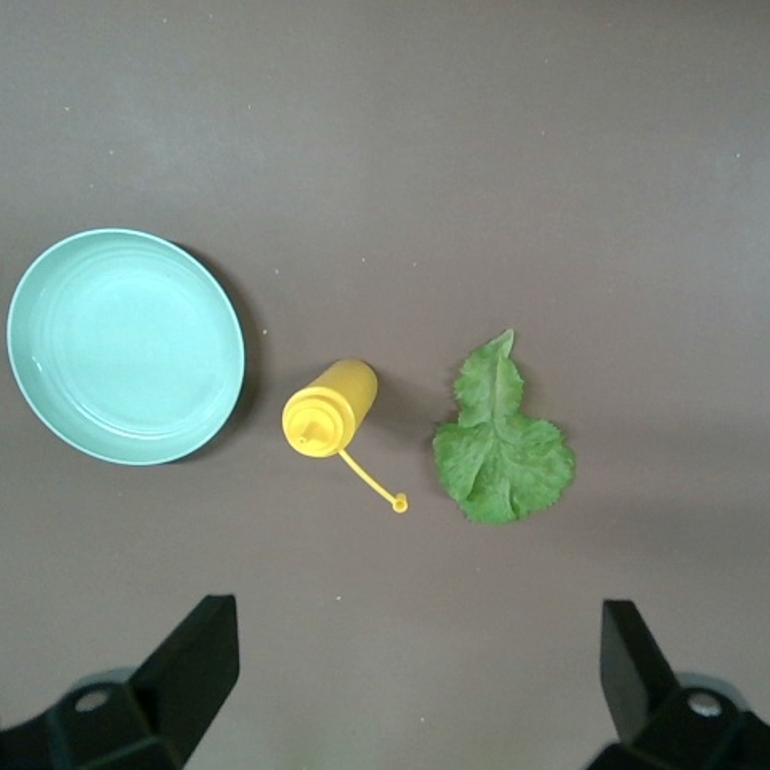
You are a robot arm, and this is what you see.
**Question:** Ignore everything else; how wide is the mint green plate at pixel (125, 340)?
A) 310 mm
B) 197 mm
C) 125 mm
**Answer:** B

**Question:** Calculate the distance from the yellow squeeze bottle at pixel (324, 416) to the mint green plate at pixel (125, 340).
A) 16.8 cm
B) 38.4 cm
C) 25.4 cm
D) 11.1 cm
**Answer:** C

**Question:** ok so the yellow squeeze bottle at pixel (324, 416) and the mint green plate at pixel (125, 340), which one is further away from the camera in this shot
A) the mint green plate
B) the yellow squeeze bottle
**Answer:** A

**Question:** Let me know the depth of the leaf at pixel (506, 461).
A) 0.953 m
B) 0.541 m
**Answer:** B

